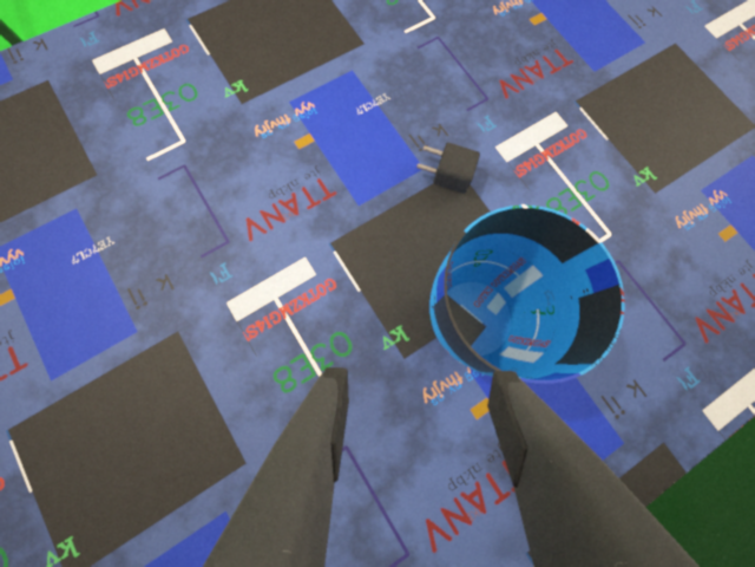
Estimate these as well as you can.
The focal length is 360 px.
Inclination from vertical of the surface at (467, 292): 90 deg
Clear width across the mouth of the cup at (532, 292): 9 cm
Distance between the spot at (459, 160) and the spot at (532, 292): 13 cm
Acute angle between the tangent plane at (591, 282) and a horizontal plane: 88 deg
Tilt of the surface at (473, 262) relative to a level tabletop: 76 deg
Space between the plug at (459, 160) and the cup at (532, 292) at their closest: 7 cm
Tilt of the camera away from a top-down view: 14 deg
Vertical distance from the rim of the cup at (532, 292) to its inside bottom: 11 cm
